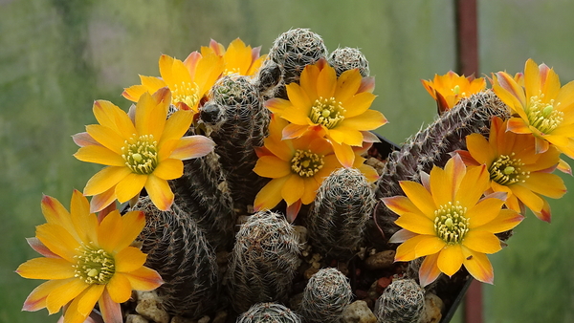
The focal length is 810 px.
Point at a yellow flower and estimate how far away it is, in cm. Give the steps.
Position in the image: (138, 150)
Edges: (84, 188), (192, 117)
Span in pixels = √((192 - 84)² + (188 - 117)²) = 129 px
Real span ≈ 4.0 cm
Distance from the camera = focal length · real span / span in pixels = 810 · 4.0 / 129 = 25.1 cm
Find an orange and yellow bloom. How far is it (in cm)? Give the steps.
Position in the image: (451, 222)
Edges: (398, 225), (522, 217)
Span in pixels = √((522 - 398)² + (225 - 217)²) = 124 px
Real span ≈ 4.0 cm
Distance from the camera = focal length · real span / span in pixels = 810 · 4.0 / 124 = 26.1 cm
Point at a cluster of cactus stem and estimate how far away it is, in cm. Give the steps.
Position in the image: (180, 260)
Edges: (148, 197), (203, 313)
Span in pixels = √((203 - 148)² + (313 - 197)²) = 128 px
Real span ≈ 4.2 cm
Distance from the camera = focal length · real span / span in pixels = 810 · 4.2 / 128 = 26.6 cm
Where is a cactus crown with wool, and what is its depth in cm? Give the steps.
Position in the image: (262, 261)
Edges: (246, 310), (277, 214)
Span in pixels = √((277 - 246)² + (310 - 214)²) = 101 px
Real span ≈ 3.2 cm
Distance from the camera = focal length · real span / span in pixels = 810 · 3.2 / 101 = 25.7 cm
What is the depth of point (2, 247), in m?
0.369
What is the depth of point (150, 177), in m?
0.249
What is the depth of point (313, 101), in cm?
29.1
